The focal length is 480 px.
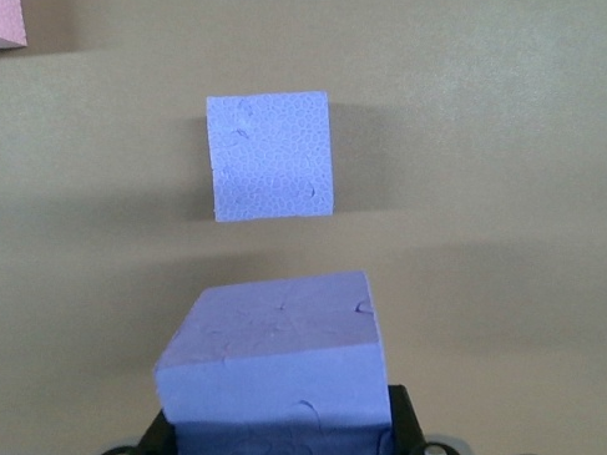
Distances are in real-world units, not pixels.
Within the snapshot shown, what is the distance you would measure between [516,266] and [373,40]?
0.17 meters

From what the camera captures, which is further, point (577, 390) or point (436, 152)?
point (577, 390)

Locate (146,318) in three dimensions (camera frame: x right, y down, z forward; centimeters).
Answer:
(-10.3, 6.0, 32.0)

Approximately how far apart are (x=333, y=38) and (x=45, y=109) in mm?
181

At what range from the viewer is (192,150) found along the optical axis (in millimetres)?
300

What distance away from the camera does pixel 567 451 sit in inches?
12.69

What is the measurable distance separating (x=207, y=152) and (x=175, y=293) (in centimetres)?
9.4

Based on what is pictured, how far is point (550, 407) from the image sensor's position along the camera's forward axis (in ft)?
1.04

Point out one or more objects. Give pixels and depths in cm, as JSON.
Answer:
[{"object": "purple block", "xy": [277, 400], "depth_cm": 12.0}]

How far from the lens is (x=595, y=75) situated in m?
0.28

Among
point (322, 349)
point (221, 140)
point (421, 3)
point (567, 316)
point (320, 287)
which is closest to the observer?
point (322, 349)

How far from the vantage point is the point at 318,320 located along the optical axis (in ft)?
0.44

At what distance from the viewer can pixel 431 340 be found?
1.028 feet

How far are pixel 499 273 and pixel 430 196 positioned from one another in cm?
6.8

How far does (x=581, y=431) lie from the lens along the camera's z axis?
1.048ft

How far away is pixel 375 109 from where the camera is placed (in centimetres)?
29.0

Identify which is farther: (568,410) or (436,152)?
(568,410)

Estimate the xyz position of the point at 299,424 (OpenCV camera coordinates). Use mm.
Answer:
(-1, 49, 121)
